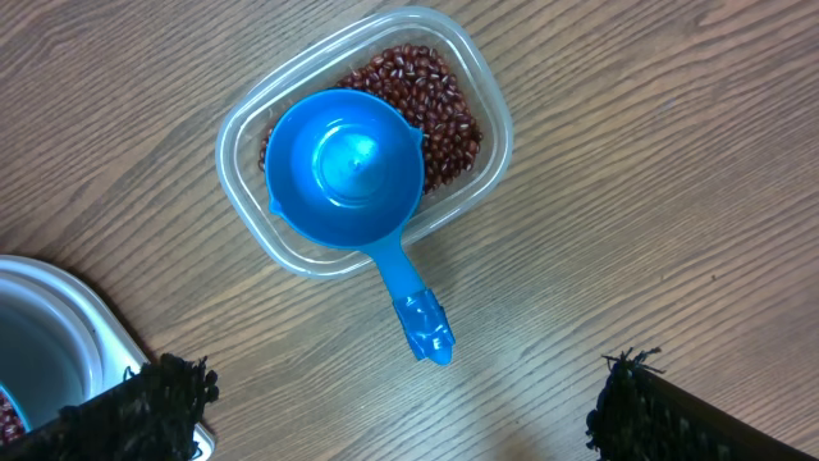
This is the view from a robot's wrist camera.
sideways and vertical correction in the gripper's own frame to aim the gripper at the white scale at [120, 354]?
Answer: left by 21.1 centimetres, then down by 13.9 centimetres
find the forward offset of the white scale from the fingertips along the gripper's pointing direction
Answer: 16.4 centimetres
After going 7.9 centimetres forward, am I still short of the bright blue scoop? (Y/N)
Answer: Y
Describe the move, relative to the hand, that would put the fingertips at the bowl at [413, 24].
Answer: right by 0.3 centimetres, then up by 7.8 centimetres, then forward by 17.3 centimetres
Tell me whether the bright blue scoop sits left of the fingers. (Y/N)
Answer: Y
